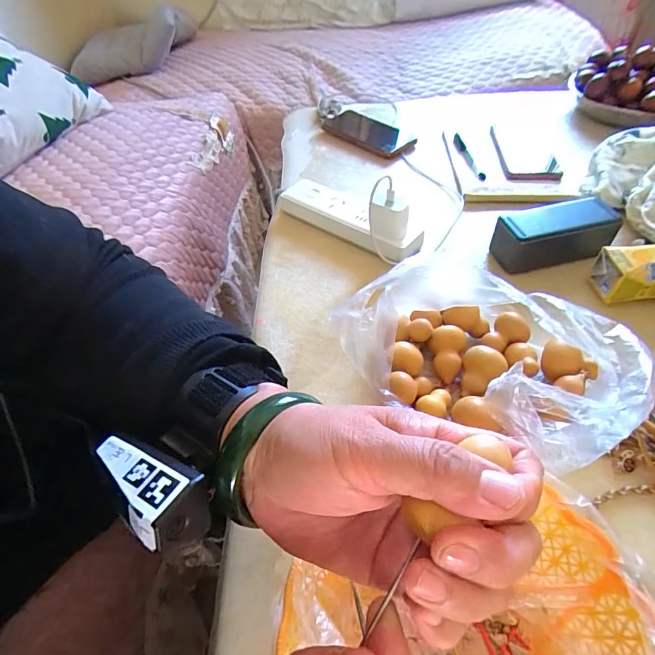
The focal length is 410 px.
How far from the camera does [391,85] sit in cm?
118.5

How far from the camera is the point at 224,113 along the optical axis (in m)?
1.027

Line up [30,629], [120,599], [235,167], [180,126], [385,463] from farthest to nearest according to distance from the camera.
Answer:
[235,167] > [180,126] > [120,599] > [30,629] > [385,463]

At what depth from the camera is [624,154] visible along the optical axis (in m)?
0.582

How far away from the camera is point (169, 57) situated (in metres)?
1.245

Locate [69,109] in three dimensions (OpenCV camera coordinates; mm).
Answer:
(-522, -443, 840)

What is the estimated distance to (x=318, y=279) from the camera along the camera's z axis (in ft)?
1.629

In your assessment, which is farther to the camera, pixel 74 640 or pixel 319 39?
pixel 319 39

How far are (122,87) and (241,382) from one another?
1267 mm

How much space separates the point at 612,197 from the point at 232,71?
1.085 meters

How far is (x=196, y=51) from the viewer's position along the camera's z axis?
1.286 metres

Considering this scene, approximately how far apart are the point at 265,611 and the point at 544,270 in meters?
0.443

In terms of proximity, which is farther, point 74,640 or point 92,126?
point 92,126

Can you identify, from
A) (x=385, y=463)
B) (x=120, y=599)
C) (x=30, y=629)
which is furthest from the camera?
(x=120, y=599)

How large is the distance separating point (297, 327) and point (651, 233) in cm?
42.4

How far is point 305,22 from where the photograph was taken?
1.464 meters

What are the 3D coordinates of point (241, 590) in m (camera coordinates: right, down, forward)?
(-0.061, 0.185, 0.292)

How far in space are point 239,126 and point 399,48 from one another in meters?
0.643

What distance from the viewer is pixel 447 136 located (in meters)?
0.699

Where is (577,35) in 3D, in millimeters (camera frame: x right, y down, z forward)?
(748, -873, 1240)

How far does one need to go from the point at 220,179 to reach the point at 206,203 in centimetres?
12.5

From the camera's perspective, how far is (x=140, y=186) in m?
0.731

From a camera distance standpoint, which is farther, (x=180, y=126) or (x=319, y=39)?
(x=319, y=39)
